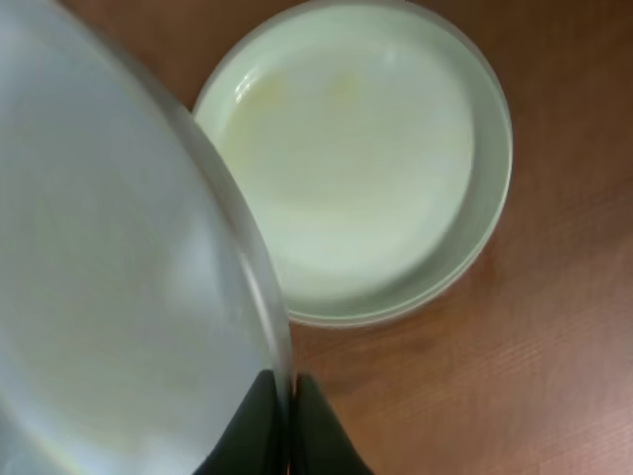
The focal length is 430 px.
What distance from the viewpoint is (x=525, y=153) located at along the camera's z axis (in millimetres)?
242

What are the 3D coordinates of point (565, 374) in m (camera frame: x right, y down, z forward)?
(0.127, 0.070, 0.228)

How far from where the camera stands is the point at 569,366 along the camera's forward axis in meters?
0.228

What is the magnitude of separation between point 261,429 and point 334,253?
7.45 inches

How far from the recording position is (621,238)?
229mm

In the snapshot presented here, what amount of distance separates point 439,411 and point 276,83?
8.33 inches

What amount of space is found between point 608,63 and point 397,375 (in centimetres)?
20.3

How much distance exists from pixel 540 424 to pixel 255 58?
255 mm

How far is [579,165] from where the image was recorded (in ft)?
0.776

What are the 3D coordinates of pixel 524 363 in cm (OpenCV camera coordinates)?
(10.9, 6.6, 23.3)

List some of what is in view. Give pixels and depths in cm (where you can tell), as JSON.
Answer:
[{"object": "pale green plate", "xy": [361, 172], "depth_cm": 25.3}, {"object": "held blue plate", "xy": [38, 264]}]

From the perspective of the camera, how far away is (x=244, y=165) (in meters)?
0.265

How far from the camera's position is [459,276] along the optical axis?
9.56 inches

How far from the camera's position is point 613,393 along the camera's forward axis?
223mm

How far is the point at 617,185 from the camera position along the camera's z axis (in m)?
0.232
